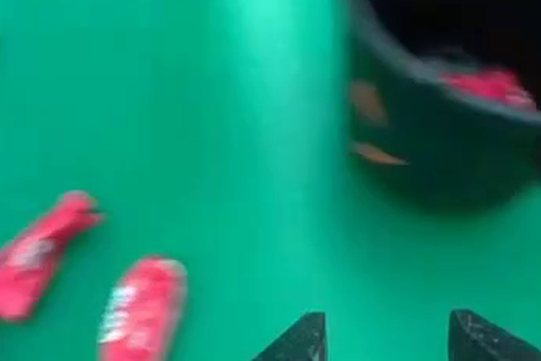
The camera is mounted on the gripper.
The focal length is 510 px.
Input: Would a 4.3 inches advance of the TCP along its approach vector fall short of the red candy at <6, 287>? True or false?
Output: true
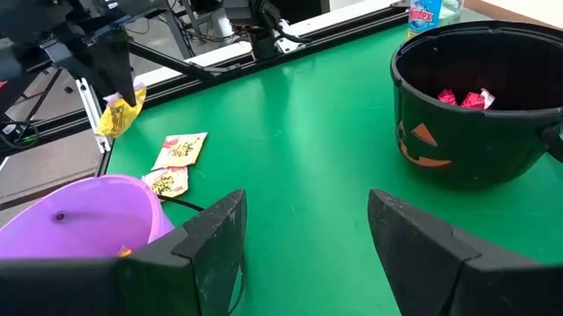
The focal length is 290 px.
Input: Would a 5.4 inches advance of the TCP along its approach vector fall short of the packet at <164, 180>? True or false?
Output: true
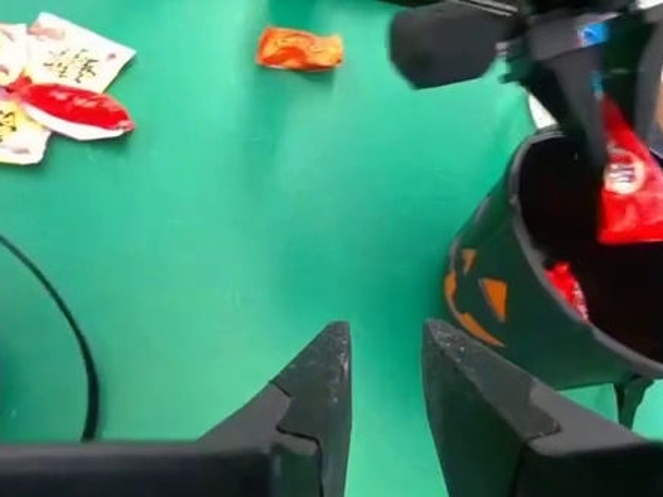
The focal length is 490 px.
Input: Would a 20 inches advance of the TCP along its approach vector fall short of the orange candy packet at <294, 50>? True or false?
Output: false
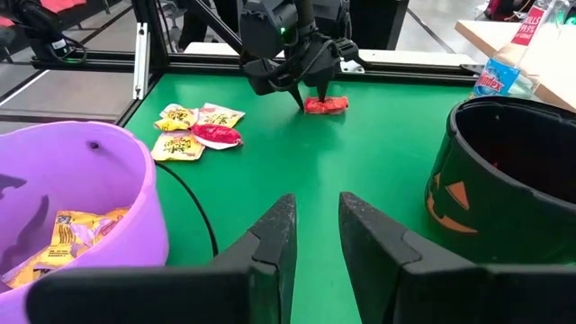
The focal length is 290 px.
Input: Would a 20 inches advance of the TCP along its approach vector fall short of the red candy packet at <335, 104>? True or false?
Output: false
